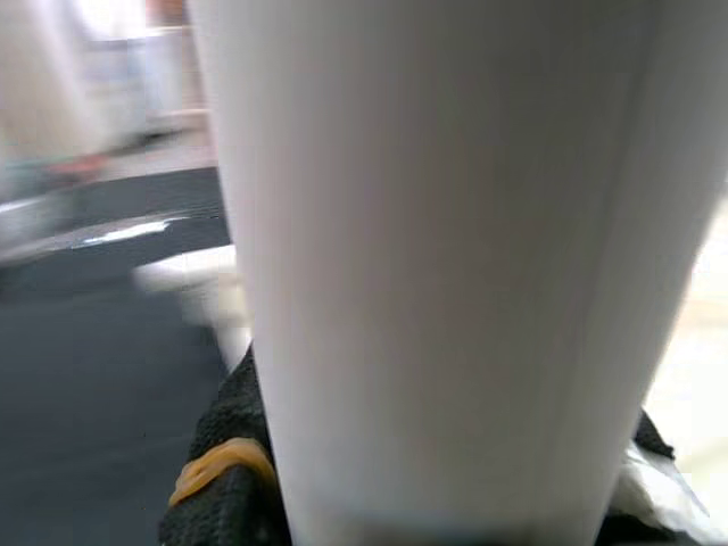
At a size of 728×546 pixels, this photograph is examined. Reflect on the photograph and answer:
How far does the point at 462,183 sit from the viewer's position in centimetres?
4.4

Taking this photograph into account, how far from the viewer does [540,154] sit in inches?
1.68

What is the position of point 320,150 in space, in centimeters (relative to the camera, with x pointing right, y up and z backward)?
(-0.4, 1.2, -4.6)

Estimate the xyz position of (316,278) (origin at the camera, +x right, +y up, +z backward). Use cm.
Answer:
(-0.5, -0.1, -5.2)

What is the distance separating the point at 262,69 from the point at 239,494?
0.053 m

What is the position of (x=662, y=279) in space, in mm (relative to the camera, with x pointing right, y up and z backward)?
(34, -1, -52)

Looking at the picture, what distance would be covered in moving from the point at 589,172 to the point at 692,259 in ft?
0.073

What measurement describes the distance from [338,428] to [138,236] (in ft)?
1.728

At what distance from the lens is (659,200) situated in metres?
0.047

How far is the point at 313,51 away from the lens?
0.042 metres

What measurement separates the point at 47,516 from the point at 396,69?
311mm

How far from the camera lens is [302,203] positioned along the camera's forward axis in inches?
1.92

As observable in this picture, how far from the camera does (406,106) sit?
4.2 centimetres

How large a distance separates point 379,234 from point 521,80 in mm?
20

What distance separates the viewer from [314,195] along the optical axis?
4.8 cm

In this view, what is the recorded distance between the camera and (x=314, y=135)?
45mm

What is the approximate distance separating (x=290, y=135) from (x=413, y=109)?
0.042 ft

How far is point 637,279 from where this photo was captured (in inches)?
1.98
